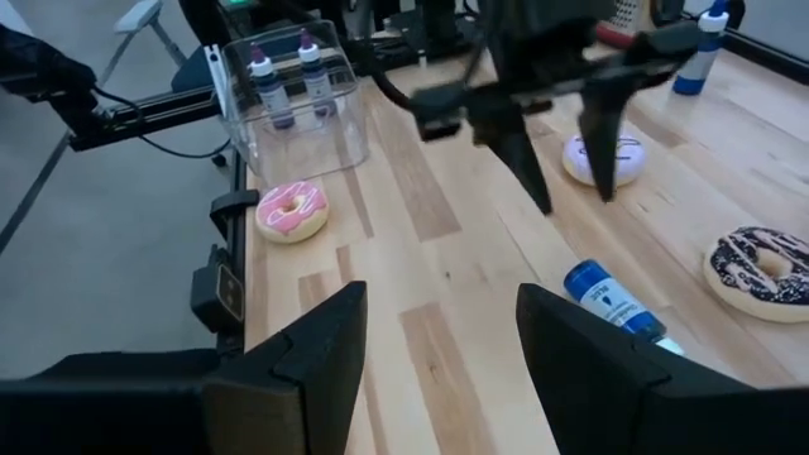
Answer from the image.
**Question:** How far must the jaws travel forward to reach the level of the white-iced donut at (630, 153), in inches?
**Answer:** ~13.3 inches

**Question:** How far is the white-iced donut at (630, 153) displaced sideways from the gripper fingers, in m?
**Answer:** right 0.229 meters

